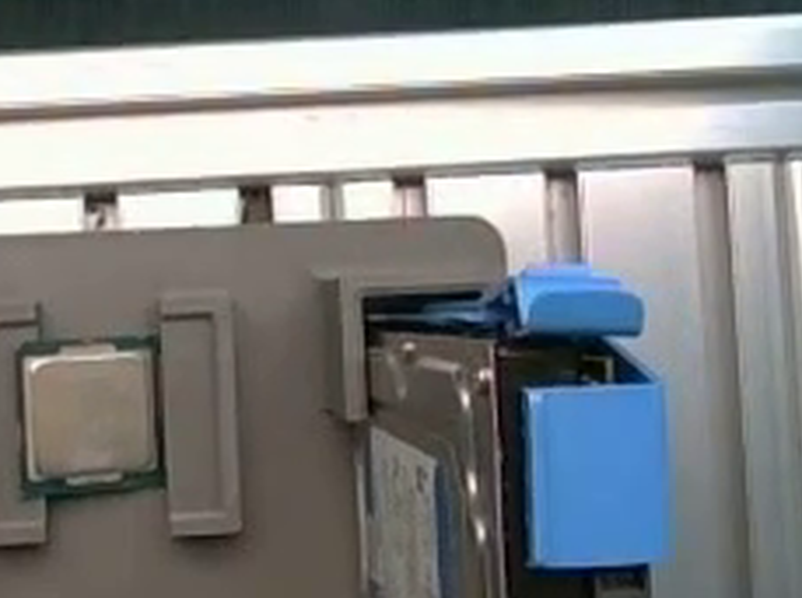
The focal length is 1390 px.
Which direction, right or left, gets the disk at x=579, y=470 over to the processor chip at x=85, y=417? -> Left
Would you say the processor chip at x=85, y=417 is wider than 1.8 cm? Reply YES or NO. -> YES
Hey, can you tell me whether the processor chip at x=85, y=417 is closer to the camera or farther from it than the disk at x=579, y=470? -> Farther
